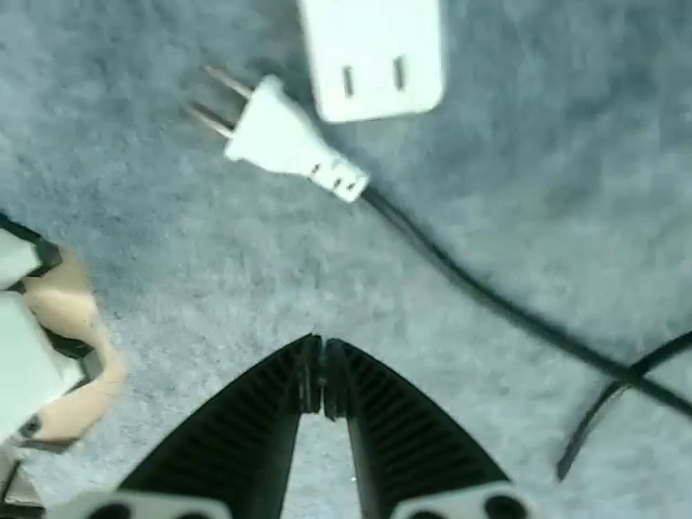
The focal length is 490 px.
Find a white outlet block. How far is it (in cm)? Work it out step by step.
Position in the image: (375, 56)
Edges: (309, 61), (443, 55)
Span in the image = √((443 - 309)² + (61 - 55)²) = 134 px
Real span ≈ 3.0 cm
Depth = focal length · real span / span in the image = 490 · 3.0 / 134 = 11.0 cm
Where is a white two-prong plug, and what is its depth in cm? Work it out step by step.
Position in the image: (273, 135)
Edges: (250, 161), (303, 112)
Span in the image = √((303 - 250)² + (161 - 112)²) = 72 px
Real span ≈ 2.0 cm
Depth = focal length · real span / span in the image = 490 · 2.0 / 72 = 13.6 cm
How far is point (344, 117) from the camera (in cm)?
11.7
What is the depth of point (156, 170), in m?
0.15
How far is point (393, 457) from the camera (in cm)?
8.9
